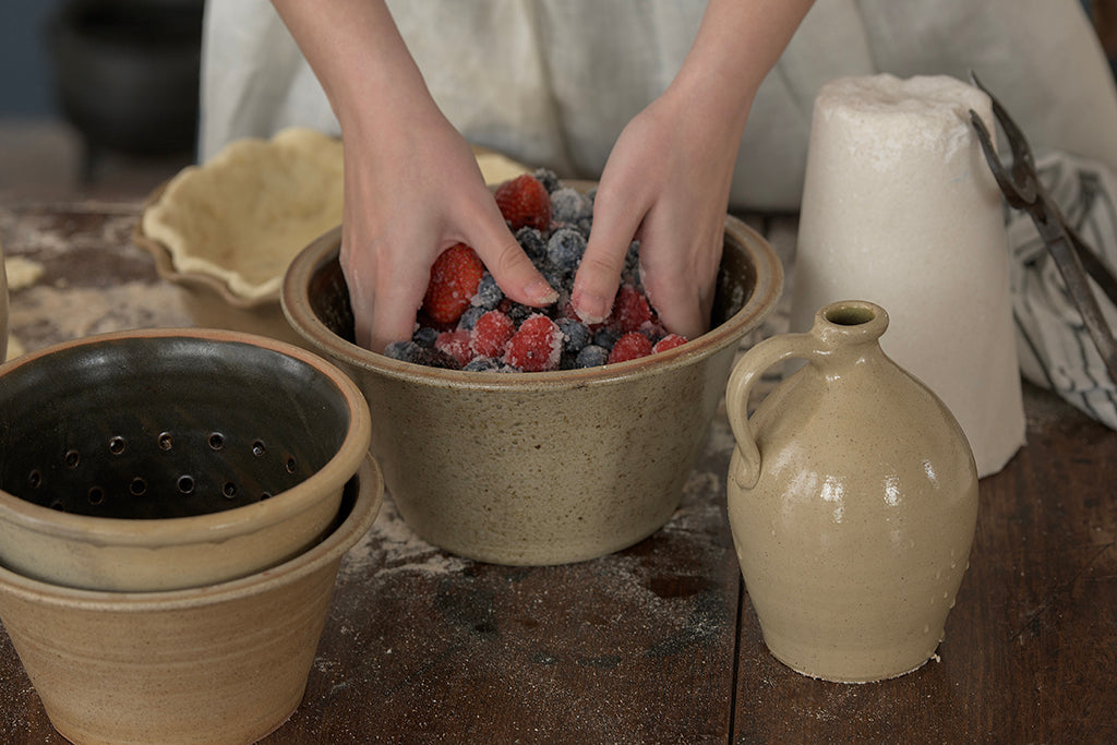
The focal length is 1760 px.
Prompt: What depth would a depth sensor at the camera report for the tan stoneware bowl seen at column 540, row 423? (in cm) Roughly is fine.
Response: 94 cm

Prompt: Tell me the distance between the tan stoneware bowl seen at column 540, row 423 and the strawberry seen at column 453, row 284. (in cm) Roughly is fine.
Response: 10 cm

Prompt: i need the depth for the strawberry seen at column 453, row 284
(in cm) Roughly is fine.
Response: 99 cm

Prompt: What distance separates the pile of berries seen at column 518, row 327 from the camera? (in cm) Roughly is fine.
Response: 99 cm

